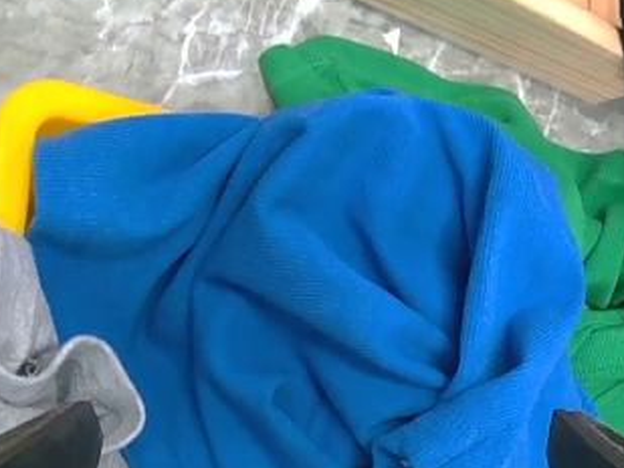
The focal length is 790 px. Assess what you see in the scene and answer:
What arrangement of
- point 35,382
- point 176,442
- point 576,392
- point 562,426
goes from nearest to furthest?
point 562,426, point 35,382, point 176,442, point 576,392

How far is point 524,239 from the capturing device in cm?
27.4

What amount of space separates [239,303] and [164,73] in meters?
0.120

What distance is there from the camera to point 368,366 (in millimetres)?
267

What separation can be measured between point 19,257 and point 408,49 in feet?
0.841

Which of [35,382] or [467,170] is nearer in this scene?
[35,382]

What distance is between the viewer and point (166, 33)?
347mm

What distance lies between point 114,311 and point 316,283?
7.0 centimetres

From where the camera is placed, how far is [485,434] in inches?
9.86

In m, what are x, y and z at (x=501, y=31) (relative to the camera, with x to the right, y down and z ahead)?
(0.098, -0.104, 0.418)

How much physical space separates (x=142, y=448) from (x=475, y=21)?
270mm

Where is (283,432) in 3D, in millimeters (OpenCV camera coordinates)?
(-10, 68, 266)

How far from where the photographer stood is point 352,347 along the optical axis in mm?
262

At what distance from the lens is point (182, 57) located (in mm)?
349

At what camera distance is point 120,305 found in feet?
0.886

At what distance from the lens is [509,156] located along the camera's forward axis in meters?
0.279

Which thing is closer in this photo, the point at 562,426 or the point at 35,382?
the point at 562,426

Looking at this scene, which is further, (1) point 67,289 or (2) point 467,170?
(2) point 467,170

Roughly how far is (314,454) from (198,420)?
4.3 centimetres

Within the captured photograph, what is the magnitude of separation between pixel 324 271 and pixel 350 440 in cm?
6.3

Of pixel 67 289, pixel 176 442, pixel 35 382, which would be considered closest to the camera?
pixel 35 382

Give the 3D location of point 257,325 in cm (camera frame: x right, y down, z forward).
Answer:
(-1.9, 3.2, 27.3)

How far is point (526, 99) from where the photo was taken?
46.2 centimetres
